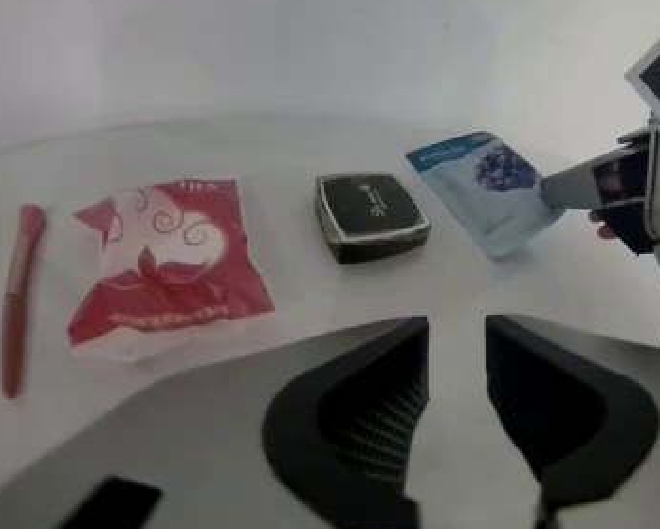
Which is closer: point (203, 105), point (461, 321)?
=> Point (461, 321).
Pick the farther one: point (530, 120) or point (253, 237).
=> Point (530, 120).
Camera-wise, point (357, 294) or point (236, 285), which is closer?
=> Point (236, 285).
Tell me how far into the scene point (213, 317) sits, measured from the camera. [mm]
=> 133 millimeters.
Could you tell me how far apart point (203, 105) and point (357, 294) really are, in mm?
=> 226 millimeters.
how far between point (236, 285) and point (461, 321)
[mm]
=> 119 millimeters.
